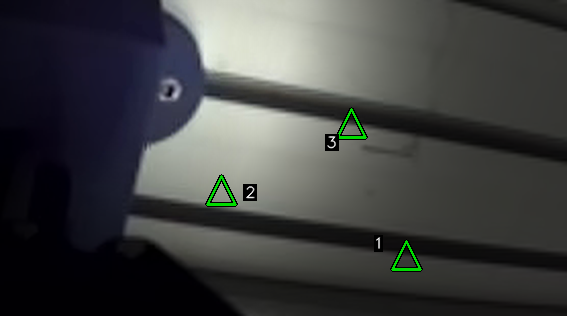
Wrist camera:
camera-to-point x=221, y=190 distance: 268 millimetres
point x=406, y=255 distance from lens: 301 millimetres
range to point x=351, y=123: 265 millimetres
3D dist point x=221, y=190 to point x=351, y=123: 50 millimetres
